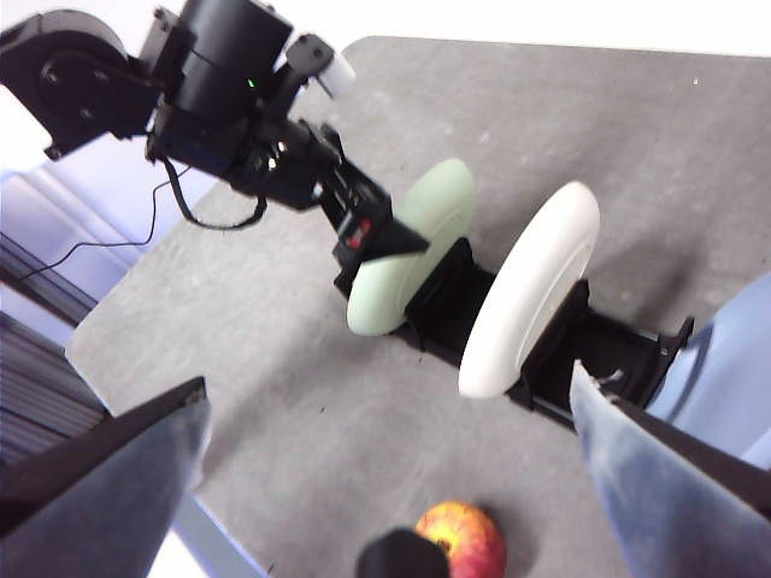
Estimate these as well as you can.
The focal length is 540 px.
Q1. Can you see if the apple seen at [464, 538] is left of the fingertips?
1. No 2. Yes
A1. 1

Q2. How far must I push the gripper forward so the fingertips line up with the green plate seen at [386, 287]?
1. 197 millimeters 2. 118 millimeters 3. 327 millimeters
A2. 3

Q3. In the end effector frame, what up/down move lines me up with the apple seen at [464, 538]?
1. up 251 millimeters 2. down 251 millimeters
A3. 2

Q4. How much left-right adjustment before the fingers are lined up with the green plate seen at [386, 287]? No need to be exact.
A4. Left 7 millimeters.

Q5. What's the approach distance from the fingertips to the apple seen at [464, 538]?
1. 327 millimeters 2. 197 millimeters
A5. 2

